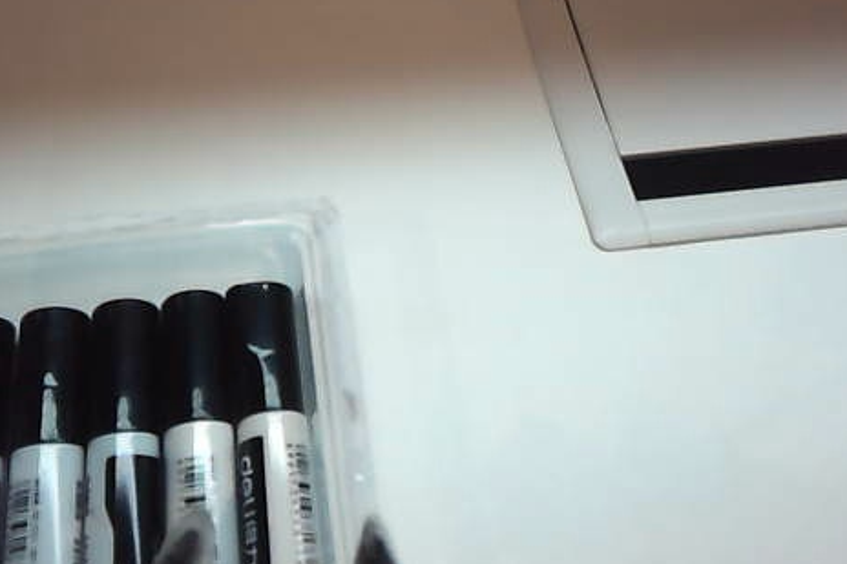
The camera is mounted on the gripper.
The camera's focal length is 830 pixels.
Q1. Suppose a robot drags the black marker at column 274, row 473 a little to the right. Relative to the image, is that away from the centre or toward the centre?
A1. Toward the centre.

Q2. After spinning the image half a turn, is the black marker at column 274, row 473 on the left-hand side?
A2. No.

